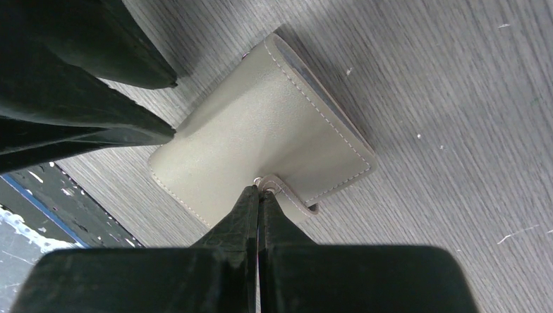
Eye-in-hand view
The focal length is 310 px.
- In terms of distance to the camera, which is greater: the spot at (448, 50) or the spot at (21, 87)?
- The spot at (448, 50).
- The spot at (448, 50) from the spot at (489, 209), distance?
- 0.086m.
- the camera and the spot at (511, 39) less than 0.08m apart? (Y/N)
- N.
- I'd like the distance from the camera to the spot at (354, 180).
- 0.138m.
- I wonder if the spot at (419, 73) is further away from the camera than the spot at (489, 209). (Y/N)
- N.
